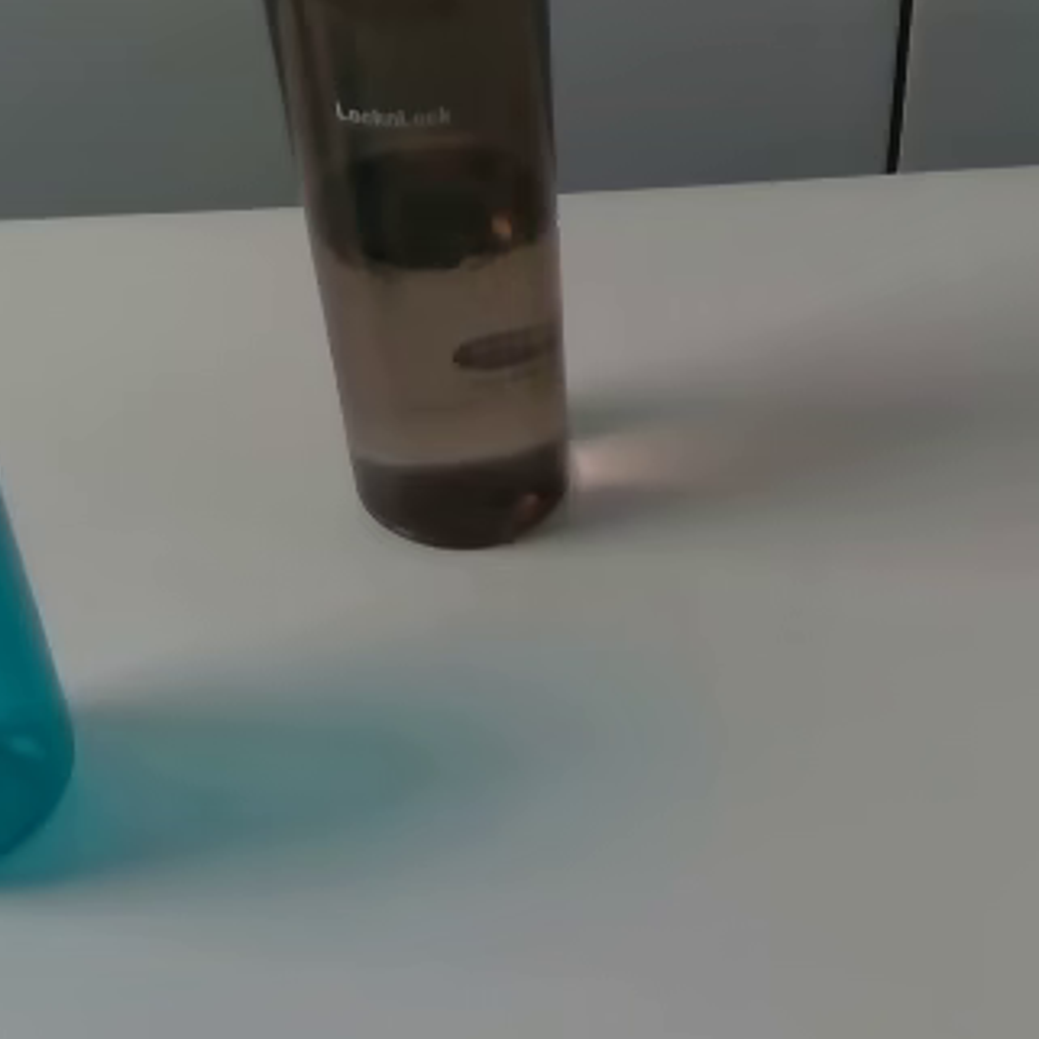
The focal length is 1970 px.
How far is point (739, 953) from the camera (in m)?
0.44
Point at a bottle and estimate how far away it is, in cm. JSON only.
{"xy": [415, 72], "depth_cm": 42.9}
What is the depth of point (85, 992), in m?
0.44
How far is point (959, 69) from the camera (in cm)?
73.9
